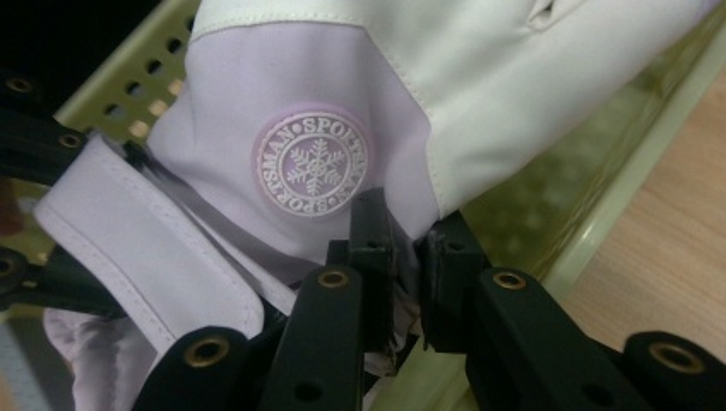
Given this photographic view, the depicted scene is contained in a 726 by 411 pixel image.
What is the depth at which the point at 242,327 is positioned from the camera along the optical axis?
0.082 meters

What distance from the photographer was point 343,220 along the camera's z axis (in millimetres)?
95

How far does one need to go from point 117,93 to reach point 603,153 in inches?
9.43

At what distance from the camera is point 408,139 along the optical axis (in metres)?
0.088

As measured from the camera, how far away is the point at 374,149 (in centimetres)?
9.0

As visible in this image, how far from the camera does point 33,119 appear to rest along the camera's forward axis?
0.109m

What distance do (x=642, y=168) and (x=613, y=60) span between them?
3.5 centimetres

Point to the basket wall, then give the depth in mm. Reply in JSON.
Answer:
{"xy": [600, 213], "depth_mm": 97}

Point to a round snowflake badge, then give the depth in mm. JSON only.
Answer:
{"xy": [314, 163], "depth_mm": 88}

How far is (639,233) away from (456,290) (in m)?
0.130

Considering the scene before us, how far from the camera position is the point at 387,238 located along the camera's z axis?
79mm

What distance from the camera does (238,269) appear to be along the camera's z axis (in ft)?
0.285

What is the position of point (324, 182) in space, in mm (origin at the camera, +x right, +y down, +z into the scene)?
(-9, -6, 90)

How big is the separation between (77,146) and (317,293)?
0.101m

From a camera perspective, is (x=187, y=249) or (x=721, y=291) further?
(x=721, y=291)

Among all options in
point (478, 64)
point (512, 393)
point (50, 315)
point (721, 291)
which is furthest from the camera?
point (721, 291)

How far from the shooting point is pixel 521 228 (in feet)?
0.565

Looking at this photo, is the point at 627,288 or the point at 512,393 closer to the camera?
the point at 512,393

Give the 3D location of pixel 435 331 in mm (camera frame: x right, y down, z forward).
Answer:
(17, 28, 83)
